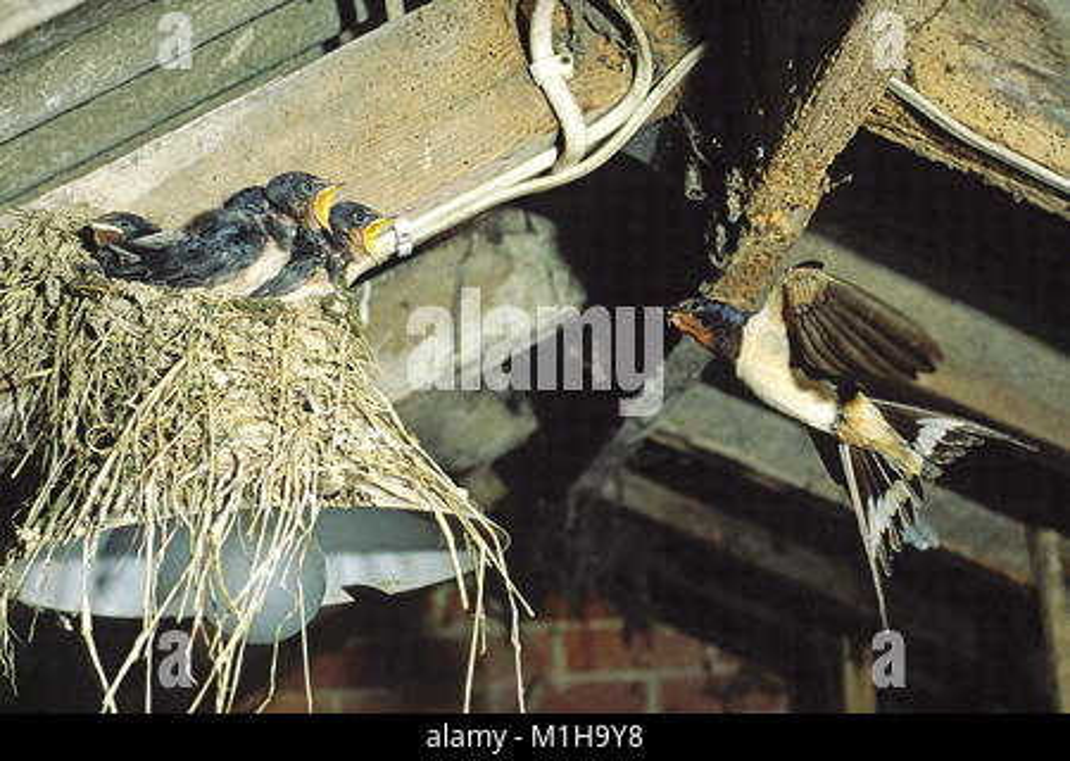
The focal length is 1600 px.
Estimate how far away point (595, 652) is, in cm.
175.9
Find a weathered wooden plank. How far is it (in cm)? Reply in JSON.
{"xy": [809, 476], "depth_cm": 125.7}
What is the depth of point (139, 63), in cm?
86.1
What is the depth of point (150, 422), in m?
0.73
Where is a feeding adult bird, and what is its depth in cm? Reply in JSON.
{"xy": [835, 400], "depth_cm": 88.9}
